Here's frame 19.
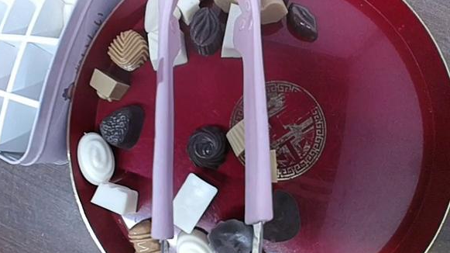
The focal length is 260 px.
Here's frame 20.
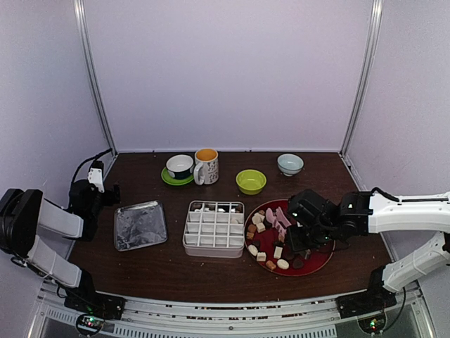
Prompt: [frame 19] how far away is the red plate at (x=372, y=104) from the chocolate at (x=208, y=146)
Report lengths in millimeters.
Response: ~130 millimeters

